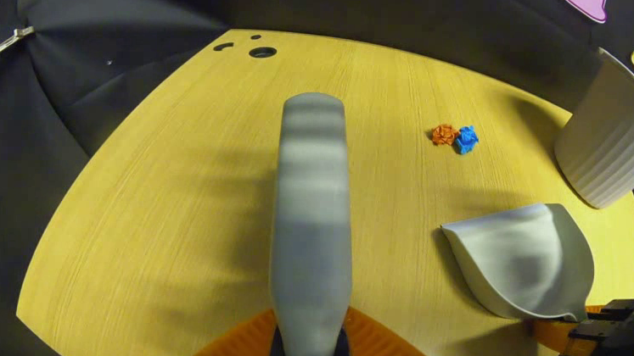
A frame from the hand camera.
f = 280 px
Tell me by how much the point at column 472, row 90 is farther from the camera than the point at column 275, row 251. Report lengths in inches.
=> Close to 13.7 inches.
Is the point at column 360, row 226 nearer the camera than the point at column 377, row 339 is? (yes/no)
=> No
Which is at less depth: the point at column 440, row 93 or the point at column 289, row 262?
=> The point at column 289, row 262 is in front.
Let me check the distance from the point at column 440, row 93 to the point at column 360, row 226. Report lengths in inches.
=> Estimated: 13.5 inches.
Give me the range from the camera to the point at column 137, row 256. Report lengths in inches.
=> 8.4 inches, roughly.
